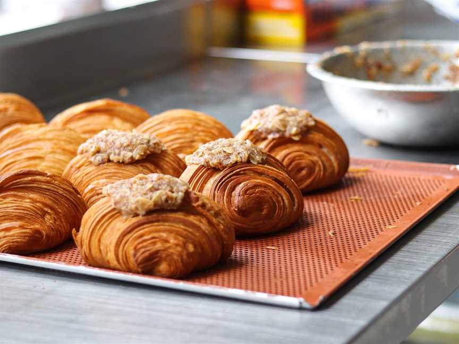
> Estimate how far from the lens the spot at pixel (134,160) is.
102.6 cm
> Which is farther out, the spot at pixel (9,106) or the crumble topping at (120,146)?
the spot at pixel (9,106)
> what depth is the spot at pixel (374,205) at
107.6 cm
> Camera distance of the spot at pixel (119,228)?
90.4 cm
> Need depth of the golden brown pastry at (154,228) from the camera.
90.0 cm
> dist the golden brown pastry at (154,228) to the crumble topping at (120,146)?
14.6 cm
